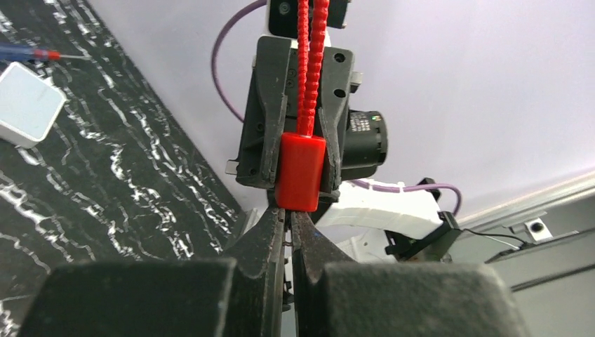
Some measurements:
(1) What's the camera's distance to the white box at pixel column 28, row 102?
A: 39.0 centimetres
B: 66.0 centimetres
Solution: A
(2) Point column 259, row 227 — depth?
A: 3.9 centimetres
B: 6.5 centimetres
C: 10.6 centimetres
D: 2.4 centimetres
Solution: C
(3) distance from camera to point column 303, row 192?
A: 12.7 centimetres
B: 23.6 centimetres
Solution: A
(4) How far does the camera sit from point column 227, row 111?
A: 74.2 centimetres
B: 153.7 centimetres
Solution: A
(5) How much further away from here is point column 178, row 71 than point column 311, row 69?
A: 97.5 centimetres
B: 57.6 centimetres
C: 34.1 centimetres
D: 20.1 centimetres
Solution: B
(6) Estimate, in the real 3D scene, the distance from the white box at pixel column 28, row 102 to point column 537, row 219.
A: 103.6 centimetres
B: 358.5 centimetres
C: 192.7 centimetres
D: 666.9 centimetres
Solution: A
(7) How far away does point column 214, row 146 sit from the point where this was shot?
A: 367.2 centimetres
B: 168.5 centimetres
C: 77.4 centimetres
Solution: C
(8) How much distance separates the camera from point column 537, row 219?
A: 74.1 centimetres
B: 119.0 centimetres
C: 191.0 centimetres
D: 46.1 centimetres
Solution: A
